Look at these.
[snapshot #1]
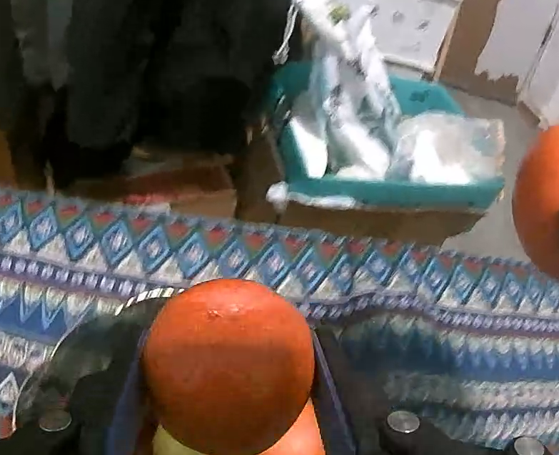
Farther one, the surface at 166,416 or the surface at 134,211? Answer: Looks like the surface at 134,211.
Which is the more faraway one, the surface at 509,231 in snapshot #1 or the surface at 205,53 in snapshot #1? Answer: I think the surface at 509,231 in snapshot #1.
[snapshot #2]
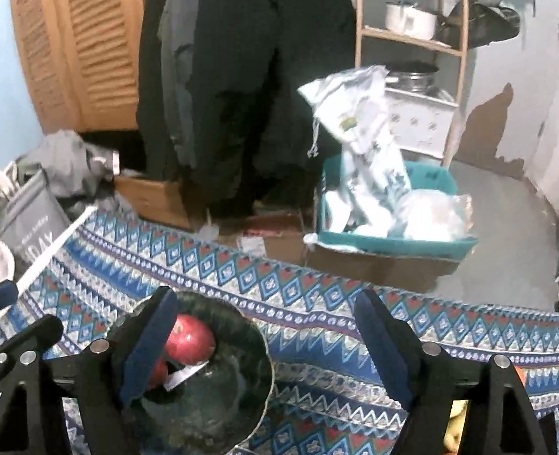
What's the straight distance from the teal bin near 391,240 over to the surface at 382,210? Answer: It comes to 9 centimetres.
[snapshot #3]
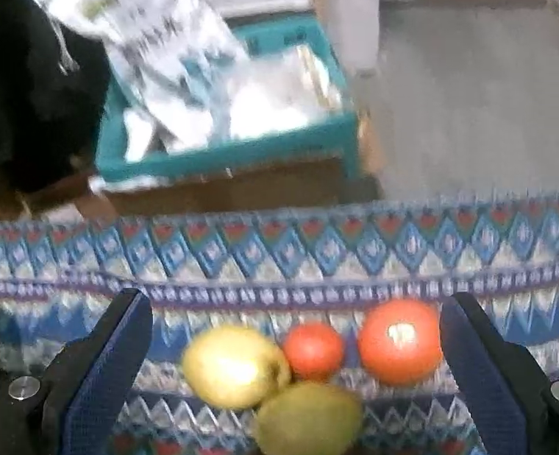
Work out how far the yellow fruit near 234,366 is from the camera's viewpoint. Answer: It's roughly 30 centimetres from the lens.
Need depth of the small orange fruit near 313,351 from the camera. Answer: 32 centimetres, roughly.
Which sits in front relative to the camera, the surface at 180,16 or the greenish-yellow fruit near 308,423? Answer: The closer one is the greenish-yellow fruit near 308,423.
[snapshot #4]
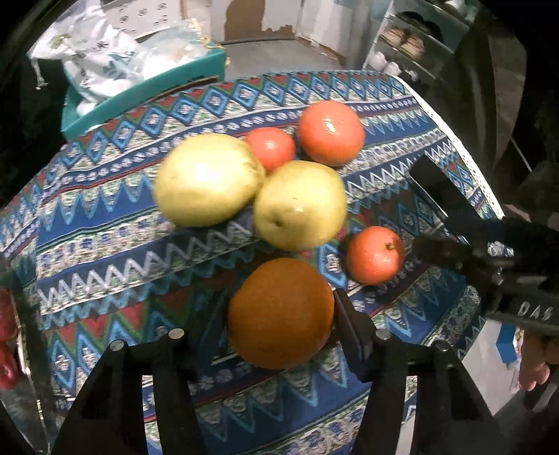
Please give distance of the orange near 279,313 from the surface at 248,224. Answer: 10 centimetres or so.
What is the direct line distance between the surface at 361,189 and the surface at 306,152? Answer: Looks like 7 centimetres.
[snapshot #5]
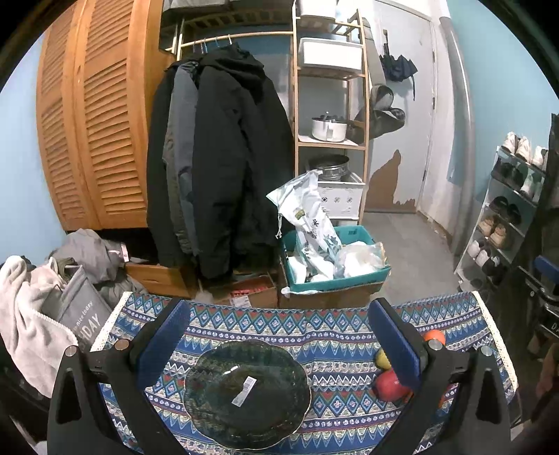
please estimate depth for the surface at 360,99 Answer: Roughly 85 centimetres.
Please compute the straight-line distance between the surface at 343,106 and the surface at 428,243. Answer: I get 119 centimetres.
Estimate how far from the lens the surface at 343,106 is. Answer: It's 91 centimetres away.
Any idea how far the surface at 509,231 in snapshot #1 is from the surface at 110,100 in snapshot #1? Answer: Roughly 110 centimetres.
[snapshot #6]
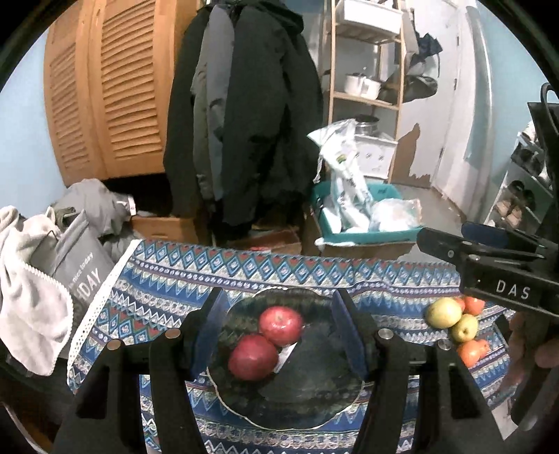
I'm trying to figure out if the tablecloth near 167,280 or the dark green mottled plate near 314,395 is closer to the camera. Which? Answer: the dark green mottled plate
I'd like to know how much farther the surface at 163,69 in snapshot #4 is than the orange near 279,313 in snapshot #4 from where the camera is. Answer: Looks like 18 centimetres.
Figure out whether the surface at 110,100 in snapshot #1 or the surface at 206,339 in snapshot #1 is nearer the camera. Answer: Closer: the surface at 206,339 in snapshot #1
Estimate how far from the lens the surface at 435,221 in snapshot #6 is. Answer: I'd say 125 centimetres.
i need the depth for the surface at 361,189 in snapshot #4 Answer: Around 21 centimetres.
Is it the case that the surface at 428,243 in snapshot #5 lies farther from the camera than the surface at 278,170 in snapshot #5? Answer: Yep
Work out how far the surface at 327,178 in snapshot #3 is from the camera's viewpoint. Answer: Approximately 62 centimetres.
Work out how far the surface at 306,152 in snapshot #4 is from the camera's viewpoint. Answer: The depth is 19 centimetres.
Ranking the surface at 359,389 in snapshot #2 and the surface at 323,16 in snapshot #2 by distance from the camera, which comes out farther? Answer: The surface at 323,16 in snapshot #2, I'd say.
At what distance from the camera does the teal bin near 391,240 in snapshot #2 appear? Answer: Estimated at 49 centimetres.
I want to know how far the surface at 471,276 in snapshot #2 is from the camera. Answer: The camera is 82 centimetres from the surface at 471,276 in snapshot #2.
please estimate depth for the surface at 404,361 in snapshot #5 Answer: Close to 6 centimetres.
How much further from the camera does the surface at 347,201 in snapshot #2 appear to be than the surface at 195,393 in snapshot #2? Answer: It's 29 centimetres farther away.
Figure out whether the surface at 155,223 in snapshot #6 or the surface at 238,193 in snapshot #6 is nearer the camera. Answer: I'd say the surface at 238,193 in snapshot #6.
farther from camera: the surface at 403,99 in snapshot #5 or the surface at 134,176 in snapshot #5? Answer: That would be the surface at 403,99 in snapshot #5.
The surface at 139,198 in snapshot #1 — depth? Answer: Its depth is about 74 centimetres.
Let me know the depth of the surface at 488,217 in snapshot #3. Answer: 39 centimetres or so.
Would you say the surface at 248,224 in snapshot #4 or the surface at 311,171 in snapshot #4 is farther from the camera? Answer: The surface at 248,224 in snapshot #4 is further.
